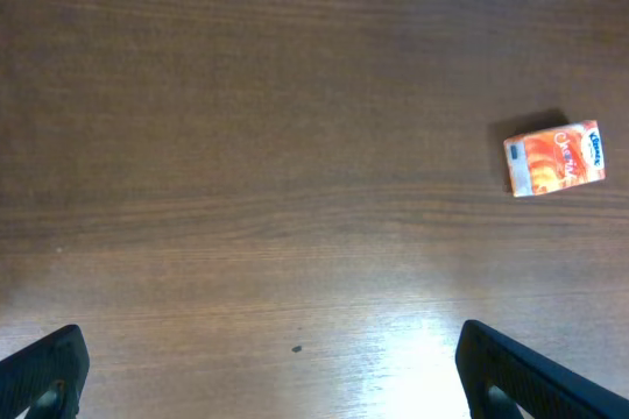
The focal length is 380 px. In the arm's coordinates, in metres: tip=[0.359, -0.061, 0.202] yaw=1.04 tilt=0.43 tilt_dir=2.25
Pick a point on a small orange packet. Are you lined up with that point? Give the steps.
Small orange packet: at (555, 156)
Going straight down, the gripper lands at: (230, 237)
Gap right in the picture ≈ 0.271 m
Gap up in the picture ≈ 0.070 m
Picture right, in the arm's axes = (cos(yaw), sin(yaw)) = (cos(1.04), sin(1.04)) = (0.506, 0.862)
Picture up, in the arm's axes = (-sin(yaw), cos(yaw)) = (-0.862, 0.506)
Move = gap right × picture right + gap up × picture up = 0.271 × (0.506, 0.862) + 0.070 × (-0.862, 0.506) = (0.077, 0.269) m
Goal = tip + move = (0.359, -0.061) + (0.077, 0.269) = (0.436, 0.208) m
Distance to move = √(0.077² + 0.269²) = 0.280 m
Lined up (within 0.02 m)? 0.280 ≥ 0.02, so no
